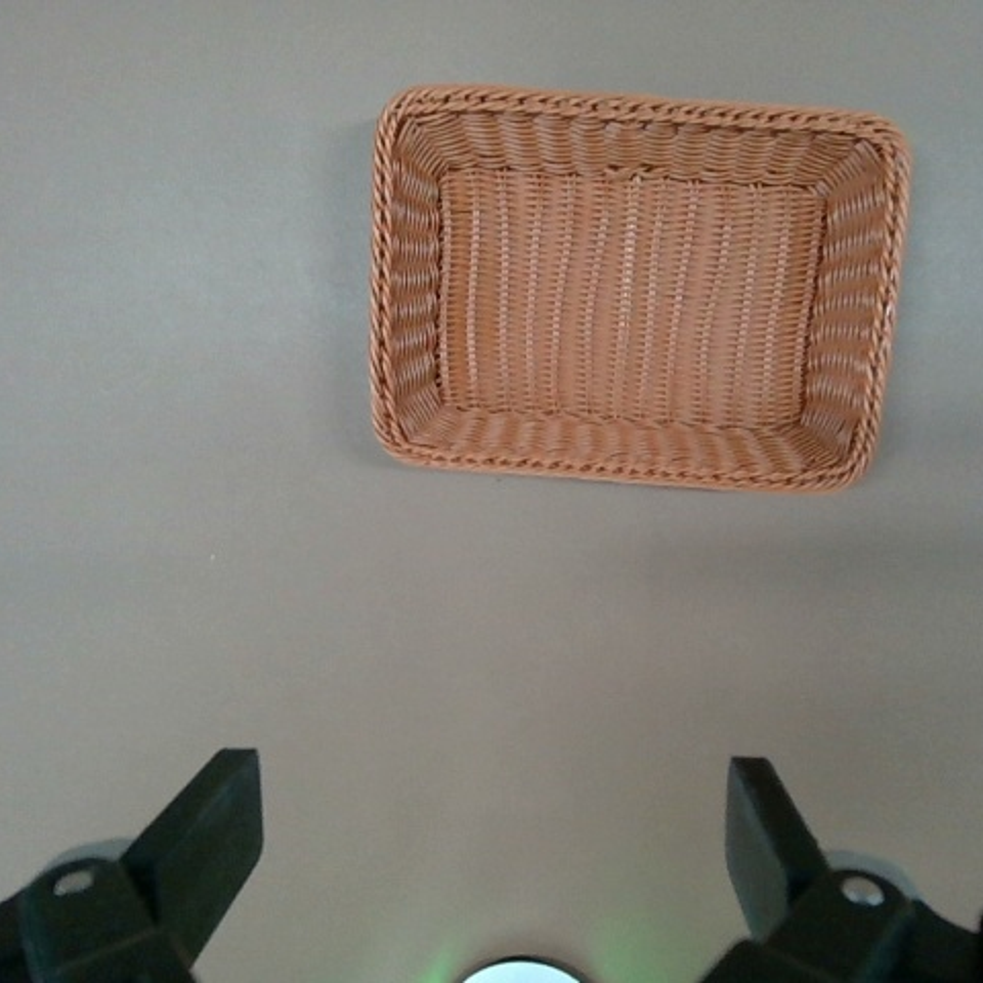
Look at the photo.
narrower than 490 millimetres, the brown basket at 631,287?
yep
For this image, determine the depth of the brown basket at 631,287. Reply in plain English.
Relative to the camera, the brown basket at 631,287 sits at a depth of 575 millimetres.
